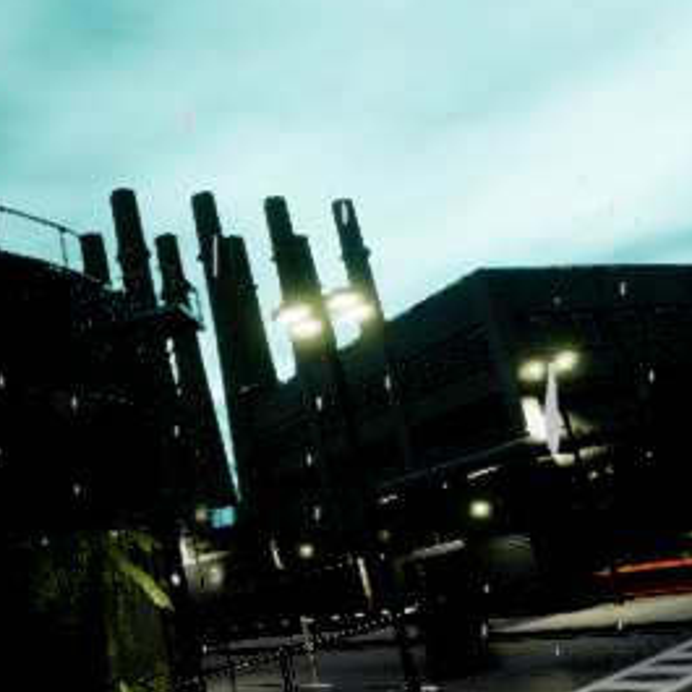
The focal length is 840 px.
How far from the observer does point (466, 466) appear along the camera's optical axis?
37.9 m

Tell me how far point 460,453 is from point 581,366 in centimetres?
698

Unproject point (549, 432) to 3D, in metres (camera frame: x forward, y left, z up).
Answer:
(2.19, -0.52, -0.22)

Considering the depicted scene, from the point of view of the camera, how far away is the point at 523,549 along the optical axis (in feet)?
124

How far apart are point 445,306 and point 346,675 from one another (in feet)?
56.5

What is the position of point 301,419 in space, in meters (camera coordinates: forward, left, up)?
(51.84, 2.79, -4.56)

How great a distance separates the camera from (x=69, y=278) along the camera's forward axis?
63.7ft

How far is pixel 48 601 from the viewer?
1597 cm

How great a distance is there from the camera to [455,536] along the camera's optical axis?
41187 millimetres

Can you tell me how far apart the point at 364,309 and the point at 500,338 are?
18753mm

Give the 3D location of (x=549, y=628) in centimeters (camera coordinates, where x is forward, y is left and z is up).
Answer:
(3080, -734, -1022)

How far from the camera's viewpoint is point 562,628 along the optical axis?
30.2 meters

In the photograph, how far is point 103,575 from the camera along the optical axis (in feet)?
56.8

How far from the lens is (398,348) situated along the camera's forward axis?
43.6 m

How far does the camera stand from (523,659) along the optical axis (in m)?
27.6

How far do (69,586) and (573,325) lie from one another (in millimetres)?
29914

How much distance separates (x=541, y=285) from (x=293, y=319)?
23.6 meters
